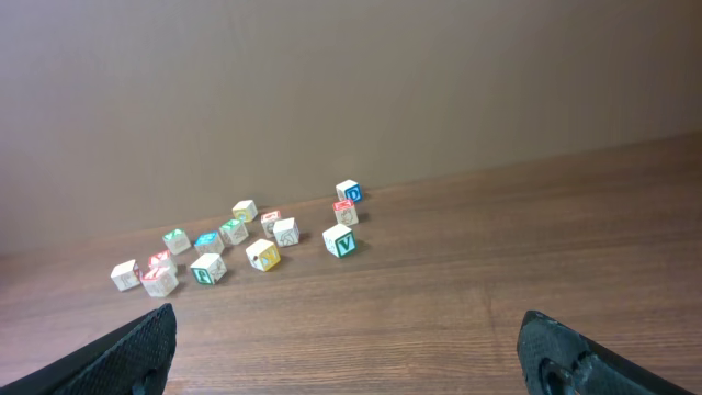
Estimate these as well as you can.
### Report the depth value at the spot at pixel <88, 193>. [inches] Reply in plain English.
The estimated depth of the spot at pixel <88, 193> from the camera is 27.7 inches.

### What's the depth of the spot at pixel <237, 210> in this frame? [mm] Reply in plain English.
From where the picture was taken, the spot at pixel <237, 210> is about 619 millimetres away.

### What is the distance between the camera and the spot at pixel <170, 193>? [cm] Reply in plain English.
The camera is separated from the spot at pixel <170, 193> by 68.0 centimetres.

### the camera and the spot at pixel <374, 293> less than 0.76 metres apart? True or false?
true

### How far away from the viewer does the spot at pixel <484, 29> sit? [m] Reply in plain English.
In this image, the depth of the spot at pixel <484, 29> is roughly 0.489 metres.

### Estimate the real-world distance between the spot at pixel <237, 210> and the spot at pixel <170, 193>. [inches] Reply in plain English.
Going straight from the spot at pixel <237, 210> to the spot at pixel <170, 193> covers 6.4 inches.

